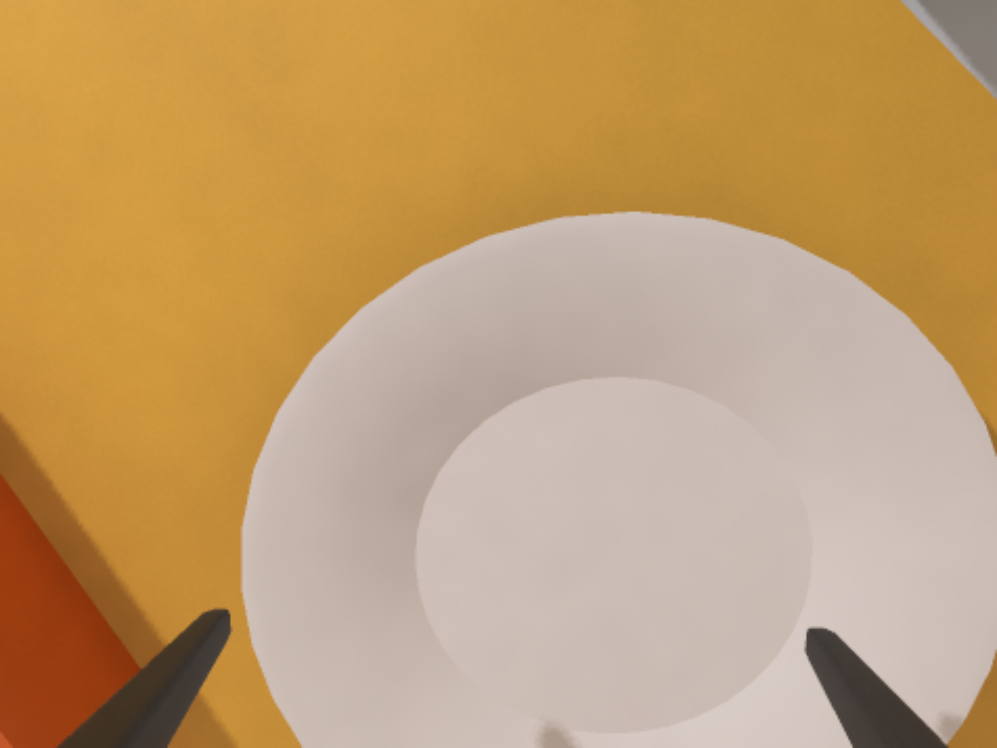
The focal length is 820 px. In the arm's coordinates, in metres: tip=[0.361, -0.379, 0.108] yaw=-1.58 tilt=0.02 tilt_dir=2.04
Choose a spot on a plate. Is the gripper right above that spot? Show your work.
Plate: pixel (621, 503)
Where the gripper would land: (523, 494)
Gap right in the image ≈ 0.019 m
Gap up in the image ≈ -0.001 m
Image right, in the arm's axes = (cos(yaw), sin(yaw)) = (cos(-1.58), sin(-1.58)) = (-0.009, -1.000)
Image up, in the arm's axes = (-sin(yaw), cos(yaw)) = (1.000, -0.009)
Move = gap right × image right + gap up × image up = 0.019 × (-0.009, -1.000) + (-0.001) × (1.000, -0.009) = (-0.001, -0.019) m
Target = tip + move = (0.361, -0.379) + (-0.001, -0.019) = (0.360, -0.398) m
Distance to move = √((-0.001)² + (-0.019)²) = 0.019 m
Lined up (within 0.02 m)? 0.019 < 0.02, so yes
